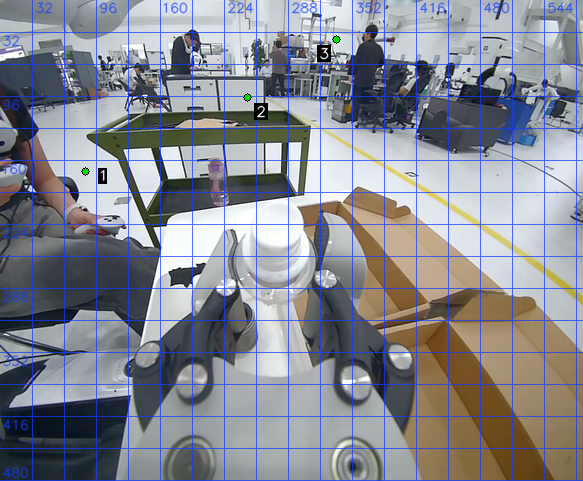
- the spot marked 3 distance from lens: 5.44 m
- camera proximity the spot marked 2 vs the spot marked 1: the spot marked 2
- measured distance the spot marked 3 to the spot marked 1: 6.68 m
